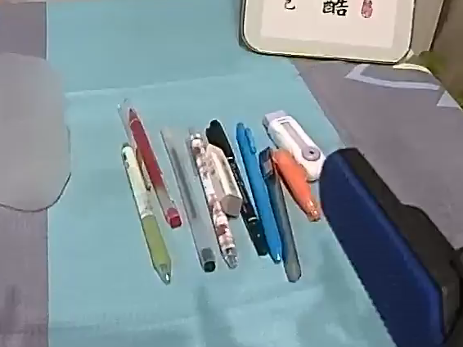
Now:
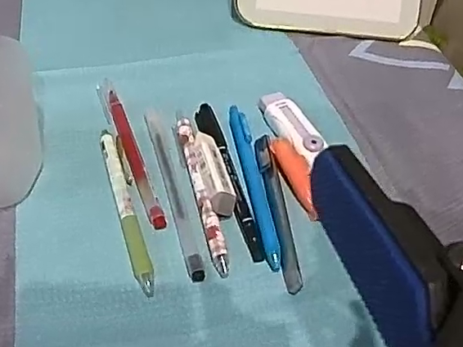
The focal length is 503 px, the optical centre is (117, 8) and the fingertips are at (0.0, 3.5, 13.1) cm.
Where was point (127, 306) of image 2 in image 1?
[147, 292]
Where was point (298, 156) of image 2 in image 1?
[298, 165]
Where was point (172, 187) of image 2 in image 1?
[186, 192]
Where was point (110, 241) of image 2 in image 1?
[132, 237]
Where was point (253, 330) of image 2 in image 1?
[259, 313]
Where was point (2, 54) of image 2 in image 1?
[36, 75]
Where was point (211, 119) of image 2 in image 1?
[220, 134]
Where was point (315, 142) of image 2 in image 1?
[312, 153]
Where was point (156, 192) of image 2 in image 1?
[172, 196]
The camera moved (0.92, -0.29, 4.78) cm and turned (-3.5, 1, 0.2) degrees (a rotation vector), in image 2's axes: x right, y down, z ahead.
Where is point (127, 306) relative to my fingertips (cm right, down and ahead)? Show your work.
Same point in image 1: (147, 292)
Lens distortion: significant, but it mostly cancels in the depth
Without the rotation = (147, 292) rotated by (3.5, -1, -0.2) degrees = (138, 252)
Shift in y = 252 - 306 = -54 px
Pixels from centre = 252 - 8 = 244 px
Depth = (focal length * move down - pixels from centre * move ahead) / shift = (503 * (-0.29) - 244 * 4.78) / (-54) = (-145.87 - 1166.32) / (-54) = -1312.19 / (-54) = 24.3 cm
Right of the camera ~ 0.6 cm
Down from the camera ~ 16.4 cm
From the fingertips = (right, down, depth) - fingertips = (0.6, 16.4, 24.3) - (0.0, 3.5, 13.1) = (0.6, 12.9, 11.2) cm
If I closed now, would that point be between the fingertips? no
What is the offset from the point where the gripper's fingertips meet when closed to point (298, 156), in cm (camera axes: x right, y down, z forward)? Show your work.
Same point in image 1: (298, 165)
Lens distortion: too large to triangulate
Estimated depth ~ 32.1 cm
Right of the camera ~ 12.5 cm
Down from the camera ~ 10.2 cm
From the fingertips = (right, down, depth) - fingertips = (12.5, 10.2, 32.1) - (0.0, 3.5, 13.1) = (12.5, 6.7, 19.0) cm
If I closed now, would that point be between the fingertips? no
